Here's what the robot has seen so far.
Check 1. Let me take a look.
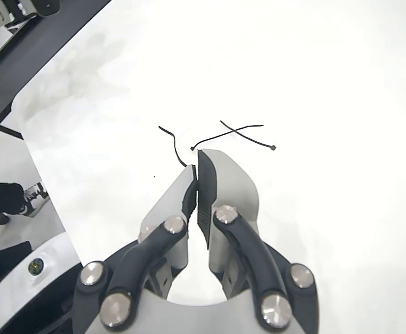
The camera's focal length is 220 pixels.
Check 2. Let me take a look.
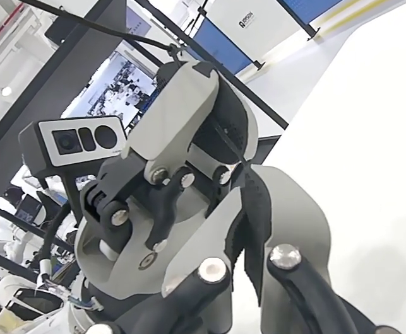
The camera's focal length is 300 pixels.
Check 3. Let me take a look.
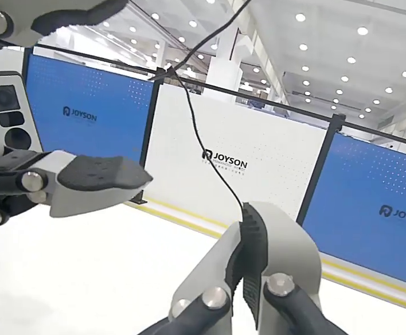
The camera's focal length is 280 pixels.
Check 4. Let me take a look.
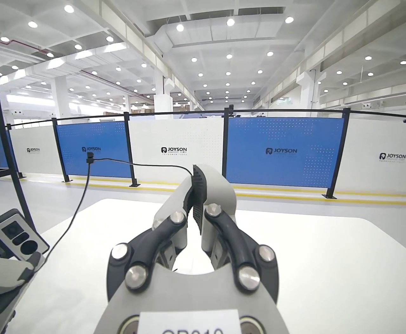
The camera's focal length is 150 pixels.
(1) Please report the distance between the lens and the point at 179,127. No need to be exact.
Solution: approximately 2.17 metres
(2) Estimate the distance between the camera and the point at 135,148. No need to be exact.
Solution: approximately 2.36 metres
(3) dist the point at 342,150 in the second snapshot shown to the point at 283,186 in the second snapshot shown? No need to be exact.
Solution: approximately 0.29 metres
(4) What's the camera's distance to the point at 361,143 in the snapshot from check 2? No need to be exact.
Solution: approximately 0.32 metres
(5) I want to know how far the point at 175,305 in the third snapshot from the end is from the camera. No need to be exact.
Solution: approximately 0.08 metres
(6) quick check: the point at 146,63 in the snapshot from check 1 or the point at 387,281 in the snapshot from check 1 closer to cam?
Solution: the point at 387,281 in the snapshot from check 1
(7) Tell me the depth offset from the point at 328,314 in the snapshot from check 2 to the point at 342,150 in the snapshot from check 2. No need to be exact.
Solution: approximately 0.28 metres
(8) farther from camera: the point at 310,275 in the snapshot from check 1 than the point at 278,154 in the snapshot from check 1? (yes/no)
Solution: no
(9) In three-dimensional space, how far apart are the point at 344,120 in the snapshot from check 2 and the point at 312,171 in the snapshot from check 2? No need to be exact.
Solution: approximately 0.09 metres
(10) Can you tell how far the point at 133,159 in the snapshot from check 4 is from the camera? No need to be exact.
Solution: approximately 2.41 metres
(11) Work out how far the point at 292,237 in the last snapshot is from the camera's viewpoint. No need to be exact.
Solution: approximately 0.40 metres
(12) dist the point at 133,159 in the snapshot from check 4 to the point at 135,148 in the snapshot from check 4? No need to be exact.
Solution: approximately 0.19 metres
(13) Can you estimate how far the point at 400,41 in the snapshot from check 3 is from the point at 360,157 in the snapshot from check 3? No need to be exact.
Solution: approximately 4.06 metres
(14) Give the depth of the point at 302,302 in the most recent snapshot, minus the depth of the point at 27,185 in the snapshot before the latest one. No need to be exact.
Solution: 0.11 metres
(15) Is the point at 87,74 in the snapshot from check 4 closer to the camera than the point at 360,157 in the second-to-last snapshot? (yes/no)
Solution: no
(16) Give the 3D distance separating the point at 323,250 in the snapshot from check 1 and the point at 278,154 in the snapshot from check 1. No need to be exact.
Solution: approximately 0.11 metres
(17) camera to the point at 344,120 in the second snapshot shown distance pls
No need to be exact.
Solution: approximately 0.38 metres
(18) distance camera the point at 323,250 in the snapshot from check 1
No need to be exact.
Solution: approximately 0.23 metres
